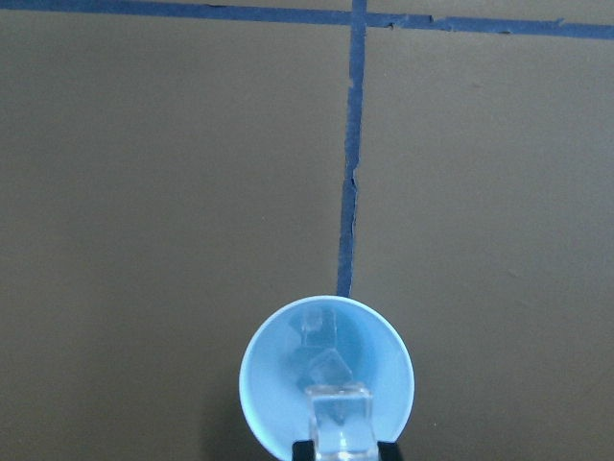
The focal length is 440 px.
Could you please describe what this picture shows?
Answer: A robot's gripper is over a round, light blue container on a grey-brown surface marked with lines of blue tape.
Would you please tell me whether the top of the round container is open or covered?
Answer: Its top is open.
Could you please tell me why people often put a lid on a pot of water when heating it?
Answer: A lid keeps the heat in, so the water boils sooner.
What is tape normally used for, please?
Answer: Sticking things down or marking areas
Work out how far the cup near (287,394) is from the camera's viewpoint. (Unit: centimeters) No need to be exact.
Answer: ~25 cm
